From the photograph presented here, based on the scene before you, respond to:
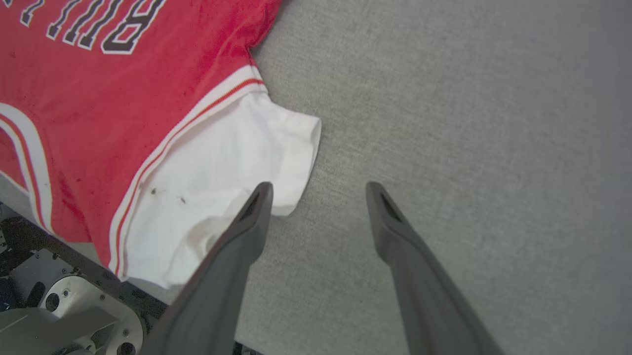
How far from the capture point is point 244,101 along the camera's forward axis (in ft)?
0.50

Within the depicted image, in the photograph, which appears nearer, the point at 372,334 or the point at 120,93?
the point at 372,334

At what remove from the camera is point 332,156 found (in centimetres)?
15.3

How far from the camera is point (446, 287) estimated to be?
0.209 feet

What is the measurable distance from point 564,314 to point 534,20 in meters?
0.20

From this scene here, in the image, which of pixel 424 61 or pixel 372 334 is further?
pixel 424 61

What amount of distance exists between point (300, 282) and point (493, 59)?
0.648 feet

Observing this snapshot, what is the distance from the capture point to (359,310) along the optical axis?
0.14 metres

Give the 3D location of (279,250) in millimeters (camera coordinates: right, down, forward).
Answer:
(-22, 46, 148)

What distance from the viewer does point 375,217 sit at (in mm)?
92

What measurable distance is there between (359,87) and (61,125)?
0.684 ft

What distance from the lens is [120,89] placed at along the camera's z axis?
0.531 ft

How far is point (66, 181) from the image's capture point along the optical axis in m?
0.16

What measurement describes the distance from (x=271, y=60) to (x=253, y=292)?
15.0 cm

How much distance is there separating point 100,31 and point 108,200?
5.01 inches

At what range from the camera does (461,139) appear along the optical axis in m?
0.15

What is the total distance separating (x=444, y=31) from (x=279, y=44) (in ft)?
0.38

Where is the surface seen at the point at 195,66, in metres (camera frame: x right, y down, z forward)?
(-0.079, -0.072, 0.157)

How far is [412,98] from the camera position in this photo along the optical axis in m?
0.16

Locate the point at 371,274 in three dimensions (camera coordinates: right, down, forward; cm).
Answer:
(3.3, 6.0, 14.5)
